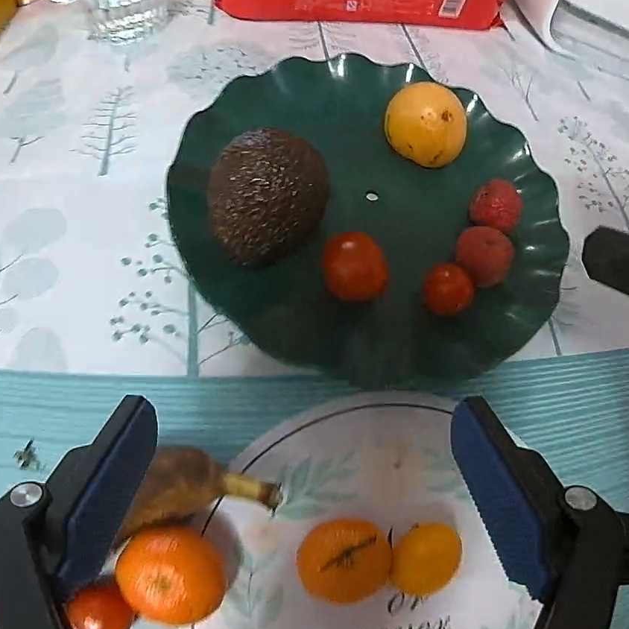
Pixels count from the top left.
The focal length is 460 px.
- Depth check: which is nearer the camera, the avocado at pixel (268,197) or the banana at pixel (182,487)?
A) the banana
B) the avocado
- A) the banana
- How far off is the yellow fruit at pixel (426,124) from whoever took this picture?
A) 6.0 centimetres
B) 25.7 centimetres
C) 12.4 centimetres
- B) 25.7 centimetres
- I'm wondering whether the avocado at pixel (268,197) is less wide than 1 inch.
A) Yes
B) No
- B) No
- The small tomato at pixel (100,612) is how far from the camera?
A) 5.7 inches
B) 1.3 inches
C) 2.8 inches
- A) 5.7 inches
